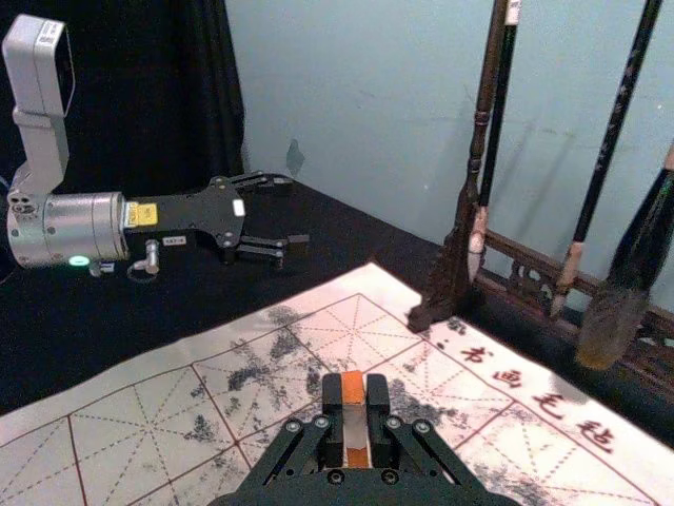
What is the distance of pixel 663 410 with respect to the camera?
320 millimetres

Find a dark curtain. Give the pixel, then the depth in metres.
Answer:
(190,84), 0.857 metres

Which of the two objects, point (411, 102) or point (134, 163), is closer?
point (411, 102)

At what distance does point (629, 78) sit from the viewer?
0.236 meters

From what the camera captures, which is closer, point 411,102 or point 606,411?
point 606,411

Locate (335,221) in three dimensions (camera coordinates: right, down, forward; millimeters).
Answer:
(2, -49, 648)

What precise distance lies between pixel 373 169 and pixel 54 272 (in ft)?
1.498

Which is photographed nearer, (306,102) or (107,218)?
(107,218)

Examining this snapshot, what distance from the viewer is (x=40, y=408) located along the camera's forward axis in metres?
0.333

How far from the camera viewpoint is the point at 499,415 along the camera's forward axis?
32.0 cm

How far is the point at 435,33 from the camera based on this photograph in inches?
19.12

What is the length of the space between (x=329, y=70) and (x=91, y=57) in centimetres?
44.9

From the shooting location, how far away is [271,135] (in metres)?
0.850

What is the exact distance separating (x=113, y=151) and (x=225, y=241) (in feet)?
2.104

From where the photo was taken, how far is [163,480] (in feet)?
0.921

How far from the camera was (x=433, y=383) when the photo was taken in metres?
0.354

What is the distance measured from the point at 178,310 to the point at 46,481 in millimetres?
193

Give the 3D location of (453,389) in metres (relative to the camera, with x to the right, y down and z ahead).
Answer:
(0.100, 0.114, 0.346)
